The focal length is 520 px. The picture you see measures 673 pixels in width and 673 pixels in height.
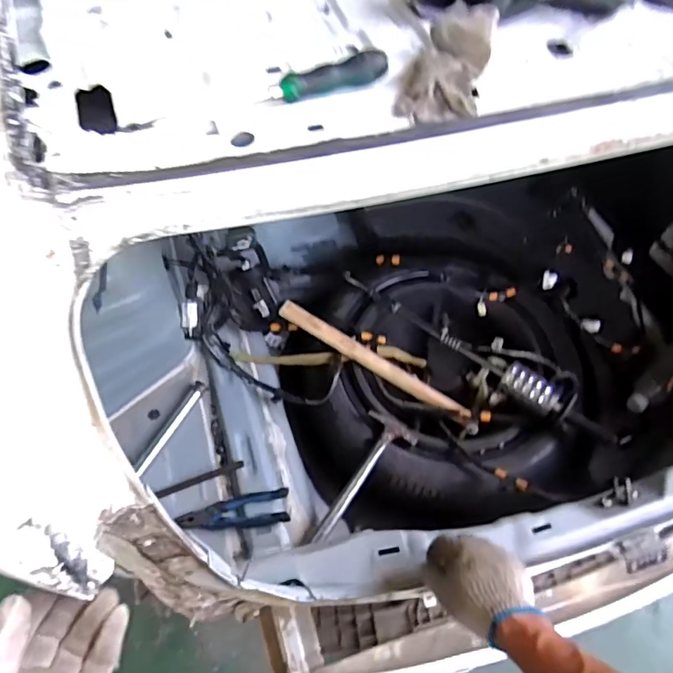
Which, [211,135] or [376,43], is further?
[376,43]

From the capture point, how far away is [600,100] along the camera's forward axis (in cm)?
53.5

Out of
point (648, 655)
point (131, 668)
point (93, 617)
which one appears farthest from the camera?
point (648, 655)

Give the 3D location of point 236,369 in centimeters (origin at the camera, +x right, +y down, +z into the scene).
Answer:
(-19.4, 6.5, 101.9)

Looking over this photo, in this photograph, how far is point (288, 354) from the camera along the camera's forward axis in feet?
3.56

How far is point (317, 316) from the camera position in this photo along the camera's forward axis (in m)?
1.08

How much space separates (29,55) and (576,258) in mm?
1112

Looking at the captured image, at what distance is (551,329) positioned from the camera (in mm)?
1132

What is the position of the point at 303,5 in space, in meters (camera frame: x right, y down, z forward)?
(-0.041, -0.404, 0.642)

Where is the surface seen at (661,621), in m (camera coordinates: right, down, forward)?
(0.789, 0.691, 1.274)

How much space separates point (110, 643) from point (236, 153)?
0.43 meters

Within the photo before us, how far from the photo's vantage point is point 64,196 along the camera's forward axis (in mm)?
465

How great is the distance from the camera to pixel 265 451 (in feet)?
3.09

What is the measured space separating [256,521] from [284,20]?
727mm

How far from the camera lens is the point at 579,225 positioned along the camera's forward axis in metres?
1.26

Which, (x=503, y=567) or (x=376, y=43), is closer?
(x=503, y=567)

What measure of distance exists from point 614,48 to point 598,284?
0.64 m

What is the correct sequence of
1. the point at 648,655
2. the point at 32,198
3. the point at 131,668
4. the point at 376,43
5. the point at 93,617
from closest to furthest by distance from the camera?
the point at 93,617
the point at 32,198
the point at 376,43
the point at 131,668
the point at 648,655

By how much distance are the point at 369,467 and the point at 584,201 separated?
876 millimetres

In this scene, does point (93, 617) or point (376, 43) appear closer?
point (93, 617)

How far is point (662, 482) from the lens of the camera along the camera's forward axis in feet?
2.45

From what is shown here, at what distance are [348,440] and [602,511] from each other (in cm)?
41.6

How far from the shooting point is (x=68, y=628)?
1.314ft
